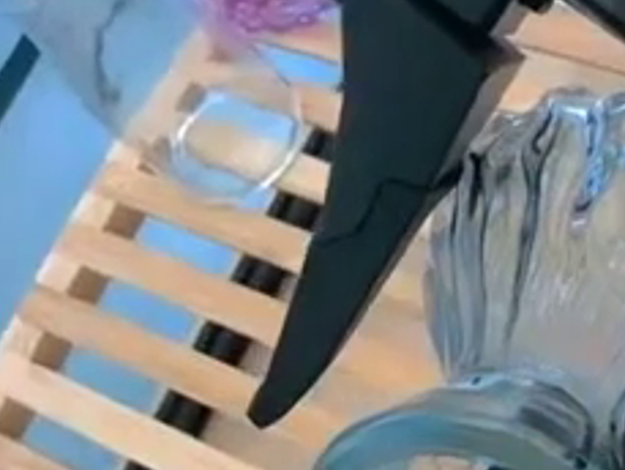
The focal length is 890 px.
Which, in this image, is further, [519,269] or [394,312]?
[394,312]

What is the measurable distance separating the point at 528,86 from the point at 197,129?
0.397 feet

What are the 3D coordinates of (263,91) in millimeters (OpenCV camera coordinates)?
(-16, -52, 339)

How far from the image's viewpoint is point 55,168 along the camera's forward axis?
1.820 m

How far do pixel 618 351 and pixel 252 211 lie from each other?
8.95 inches

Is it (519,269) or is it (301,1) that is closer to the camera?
(519,269)

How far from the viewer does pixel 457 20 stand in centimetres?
12.0

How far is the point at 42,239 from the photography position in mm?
1755

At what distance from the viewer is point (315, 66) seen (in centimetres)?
35.8

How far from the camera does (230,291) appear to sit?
33.2 centimetres

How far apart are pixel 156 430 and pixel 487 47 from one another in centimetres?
23.1

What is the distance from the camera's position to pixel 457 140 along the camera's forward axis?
128 mm

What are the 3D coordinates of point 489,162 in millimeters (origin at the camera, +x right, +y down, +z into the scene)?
(28, -11, 138)

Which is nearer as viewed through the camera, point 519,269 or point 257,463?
point 519,269

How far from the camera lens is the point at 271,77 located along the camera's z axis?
1.125ft

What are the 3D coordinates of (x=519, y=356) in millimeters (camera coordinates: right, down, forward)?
(31, 18, 129)

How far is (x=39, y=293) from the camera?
36.3 centimetres

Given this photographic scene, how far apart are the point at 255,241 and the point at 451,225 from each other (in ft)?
0.677

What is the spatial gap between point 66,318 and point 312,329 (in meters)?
0.226

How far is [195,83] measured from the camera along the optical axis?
0.324 metres

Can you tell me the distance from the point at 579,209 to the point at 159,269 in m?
0.236
